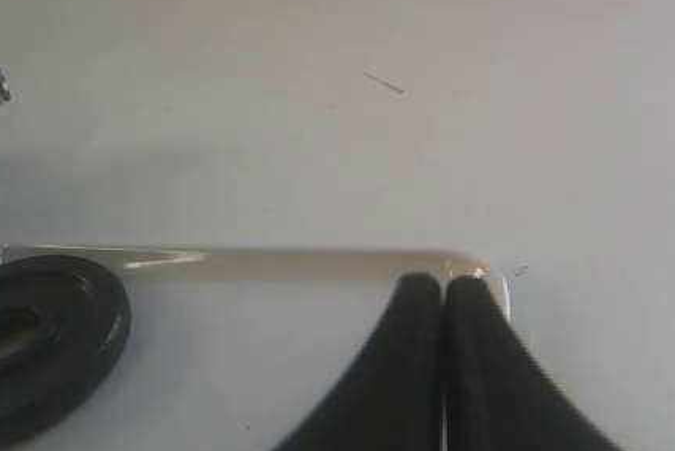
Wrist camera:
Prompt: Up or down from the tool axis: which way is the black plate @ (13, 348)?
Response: Down

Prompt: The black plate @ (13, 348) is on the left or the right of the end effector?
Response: Left

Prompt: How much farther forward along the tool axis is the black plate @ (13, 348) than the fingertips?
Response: 18.4cm

